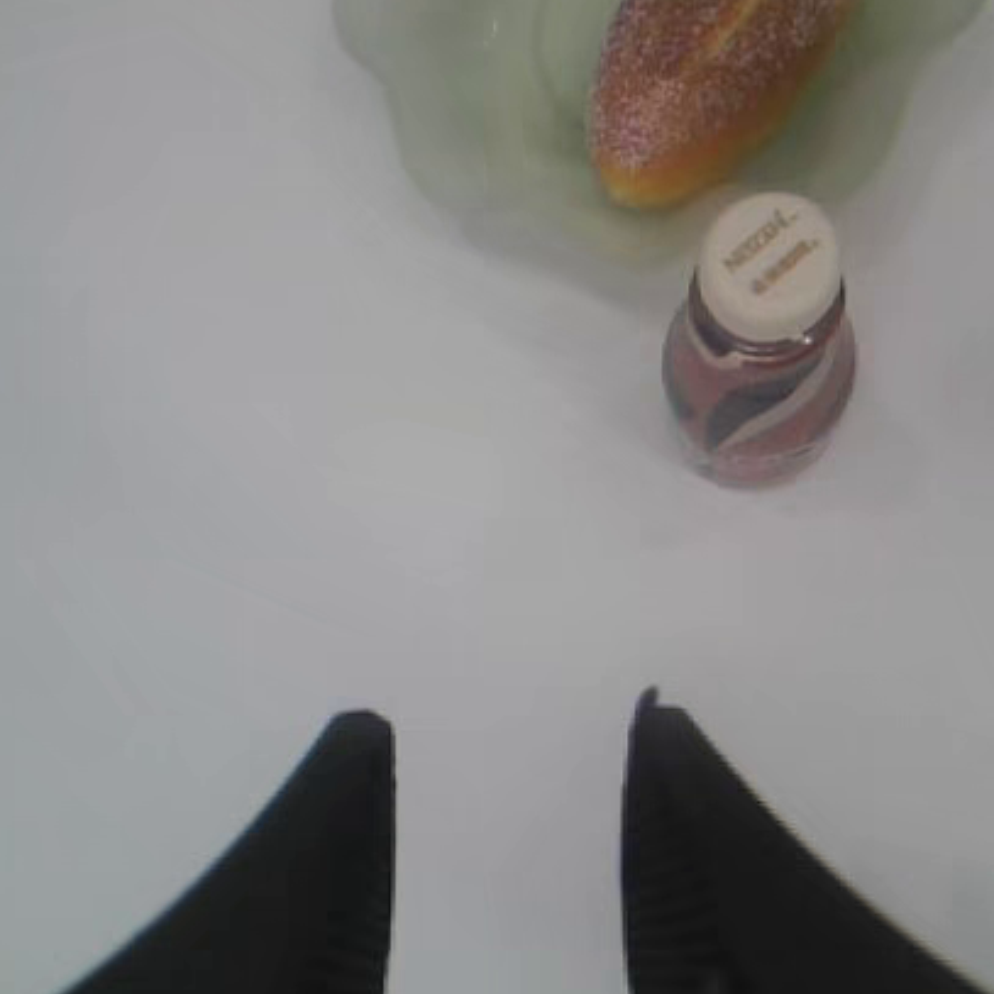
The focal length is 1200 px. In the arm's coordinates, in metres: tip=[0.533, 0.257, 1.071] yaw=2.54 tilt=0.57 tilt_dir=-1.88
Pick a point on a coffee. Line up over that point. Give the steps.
Coffee: pixel (760, 350)
Spot straight below the gripper: (654, 722)
Error right in the image ≈ 0.034 m
Error up in the image ≈ 0.091 m
Image right, in the arm's axes = (cos(yaw), sin(yaw)) = (cos(2.54), sin(2.54)) = (-0.824, 0.566)
Image up, in the arm's axes = (-sin(yaw), cos(yaw)) = (-0.566, -0.824)
Move = error right * image right + error up * image up = 0.034 * (-0.824, 0.566) + 0.091 * (-0.566, -0.824) = (-0.080, -0.056) m
Target = tip + move = (0.533, 0.257) + (-0.080, -0.056) = (0.453, 0.201) m
Length of the move = sqrt((-0.080)^2 + (-0.056)^2) = 0.098 m
Lined up before the move (within 0.02 m)? 0.098 >= 0.02, so no
